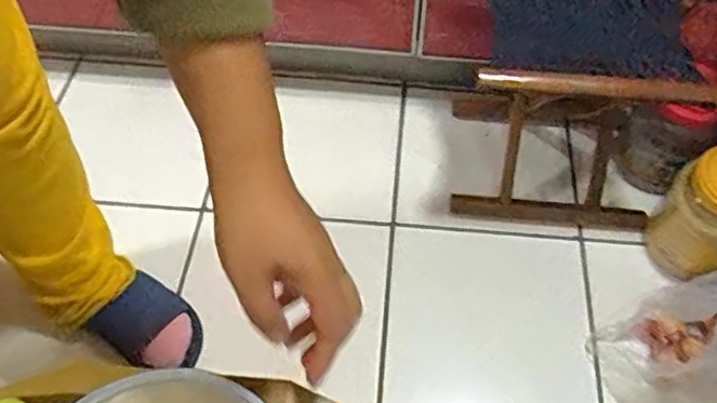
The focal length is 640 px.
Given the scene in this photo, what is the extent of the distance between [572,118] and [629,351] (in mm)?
434

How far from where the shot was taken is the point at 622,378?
2.960 feet

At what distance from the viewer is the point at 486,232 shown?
40.85 inches

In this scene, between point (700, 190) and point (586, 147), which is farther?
point (586, 147)

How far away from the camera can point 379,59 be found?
4.208 feet

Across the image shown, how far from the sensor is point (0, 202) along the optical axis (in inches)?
30.36

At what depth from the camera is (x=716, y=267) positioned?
0.904m

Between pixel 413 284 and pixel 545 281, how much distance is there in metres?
0.210

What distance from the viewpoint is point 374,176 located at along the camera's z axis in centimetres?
114.0

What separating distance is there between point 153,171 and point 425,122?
0.521 m

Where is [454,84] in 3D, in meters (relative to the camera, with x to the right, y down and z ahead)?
(0.186, -0.224, 1.203)

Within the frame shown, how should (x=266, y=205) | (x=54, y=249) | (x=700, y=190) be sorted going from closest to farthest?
(x=266, y=205) < (x=54, y=249) < (x=700, y=190)

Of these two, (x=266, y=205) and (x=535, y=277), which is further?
(x=535, y=277)

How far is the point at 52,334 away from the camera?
97.3cm

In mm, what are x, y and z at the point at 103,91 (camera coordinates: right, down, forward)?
(-475, -210, 1235)

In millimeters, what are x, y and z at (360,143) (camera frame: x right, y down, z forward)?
(7, -109, 1178)

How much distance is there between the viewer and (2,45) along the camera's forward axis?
0.609m

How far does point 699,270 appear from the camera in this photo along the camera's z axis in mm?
931

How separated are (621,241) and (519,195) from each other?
18.0 centimetres

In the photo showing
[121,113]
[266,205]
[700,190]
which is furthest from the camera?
[121,113]

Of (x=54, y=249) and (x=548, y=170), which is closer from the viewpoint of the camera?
(x=54, y=249)

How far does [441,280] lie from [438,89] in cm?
38.0

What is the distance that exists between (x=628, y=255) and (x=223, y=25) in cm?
85.2
